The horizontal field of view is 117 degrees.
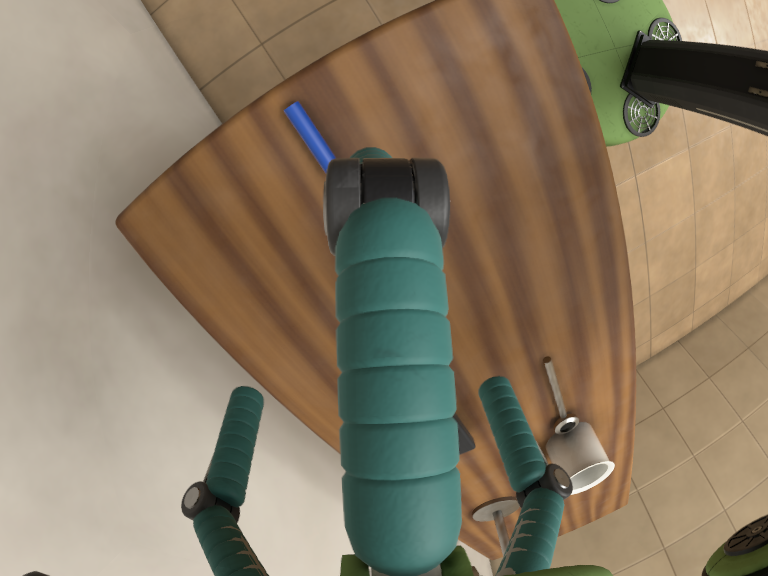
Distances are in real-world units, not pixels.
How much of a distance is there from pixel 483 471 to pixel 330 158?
18.76 inches

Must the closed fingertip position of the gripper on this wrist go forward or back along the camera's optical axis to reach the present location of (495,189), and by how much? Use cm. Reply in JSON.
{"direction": "forward", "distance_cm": 14.6}

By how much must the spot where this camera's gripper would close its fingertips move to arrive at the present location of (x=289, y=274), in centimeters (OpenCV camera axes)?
(-7.3, -2.8, 17.3)

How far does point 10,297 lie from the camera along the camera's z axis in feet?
0.81

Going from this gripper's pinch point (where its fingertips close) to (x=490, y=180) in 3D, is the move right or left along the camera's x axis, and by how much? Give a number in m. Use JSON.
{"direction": "right", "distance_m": 0.086}

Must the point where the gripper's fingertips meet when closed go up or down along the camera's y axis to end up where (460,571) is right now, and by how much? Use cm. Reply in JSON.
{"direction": "down", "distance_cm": 1.6}

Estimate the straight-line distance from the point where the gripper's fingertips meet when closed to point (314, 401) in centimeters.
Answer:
28.6

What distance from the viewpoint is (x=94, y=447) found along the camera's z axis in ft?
0.92

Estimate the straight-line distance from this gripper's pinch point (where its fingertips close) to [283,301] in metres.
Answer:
0.20

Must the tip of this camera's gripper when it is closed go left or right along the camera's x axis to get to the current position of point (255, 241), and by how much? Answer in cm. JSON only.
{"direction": "left", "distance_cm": 9.7}

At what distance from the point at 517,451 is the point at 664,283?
1727 millimetres

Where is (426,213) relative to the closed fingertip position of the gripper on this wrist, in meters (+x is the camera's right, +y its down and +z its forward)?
(0.010, -0.026, -0.084)

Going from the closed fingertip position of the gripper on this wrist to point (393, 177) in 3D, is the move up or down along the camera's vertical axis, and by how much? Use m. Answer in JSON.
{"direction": "up", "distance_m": 0.031}

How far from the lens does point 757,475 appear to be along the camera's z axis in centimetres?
85.4

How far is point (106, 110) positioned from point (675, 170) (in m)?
1.70

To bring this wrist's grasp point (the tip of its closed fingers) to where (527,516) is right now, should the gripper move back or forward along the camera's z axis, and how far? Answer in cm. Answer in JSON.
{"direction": "back", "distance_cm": 3.8}

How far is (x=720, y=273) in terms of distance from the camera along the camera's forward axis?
4.441ft

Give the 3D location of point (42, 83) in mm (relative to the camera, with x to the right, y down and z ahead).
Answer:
(-520, -312, 341)

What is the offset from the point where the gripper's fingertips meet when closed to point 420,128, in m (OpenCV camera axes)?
(0.030, -0.129, 0.118)

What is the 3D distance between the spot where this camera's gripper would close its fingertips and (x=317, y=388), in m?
0.27
